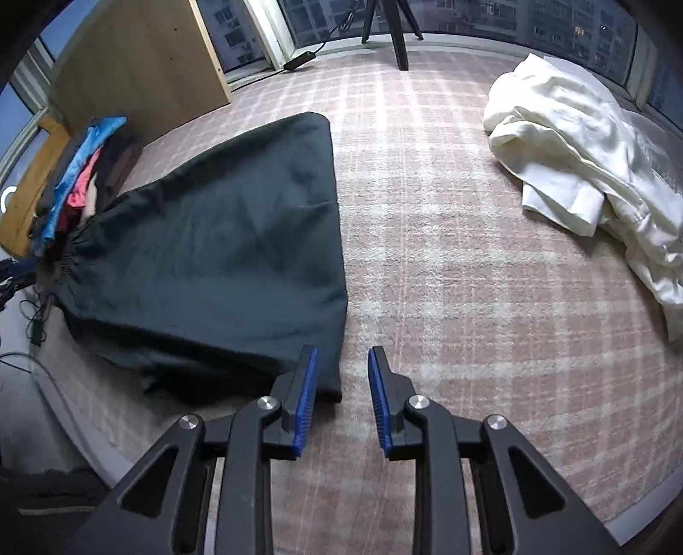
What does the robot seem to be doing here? It seems to be folding clothes and stacking them.
Quick one: depth of the dark green folded garment at pixel 222,238 (cm)? 20.4cm.
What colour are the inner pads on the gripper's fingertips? Blue
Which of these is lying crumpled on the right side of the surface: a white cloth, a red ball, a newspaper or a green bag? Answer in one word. Cloth
Pixel 457,344 vs pixel 455,192, which is nearer the lens? Pixel 457,344.
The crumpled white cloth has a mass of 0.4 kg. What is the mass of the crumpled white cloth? The crumpled white cloth has a mass of 0.4 kg.
Estimate the true distance between the dark green folded garment at pixel 222,238 and the pink checked rug at pixel 448,265. (in cm) 18.0cm.
the depth at pixel 364,76 (cm)? 30.3cm.
